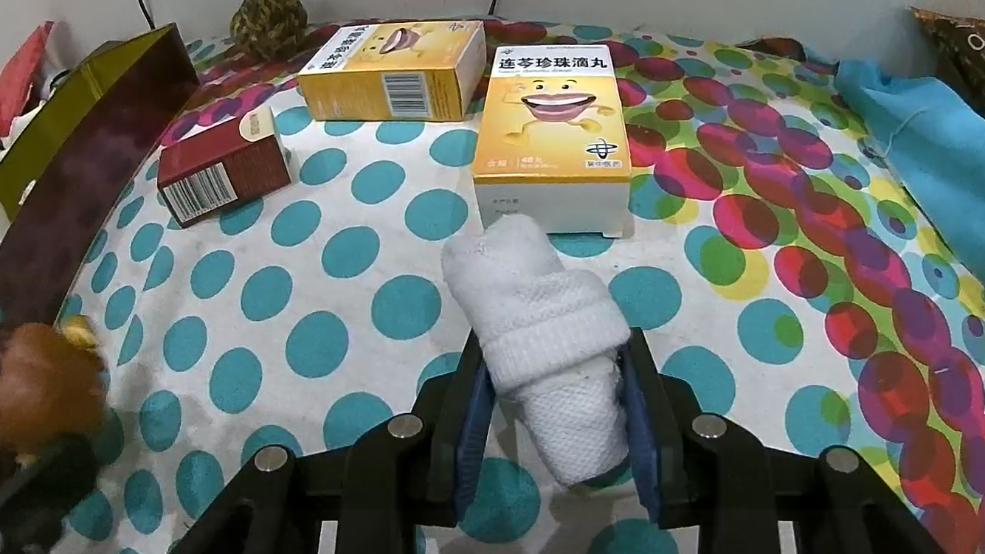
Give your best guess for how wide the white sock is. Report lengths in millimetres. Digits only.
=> 32
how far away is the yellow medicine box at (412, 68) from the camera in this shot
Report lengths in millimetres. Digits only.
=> 183
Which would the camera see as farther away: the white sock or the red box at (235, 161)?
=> red box
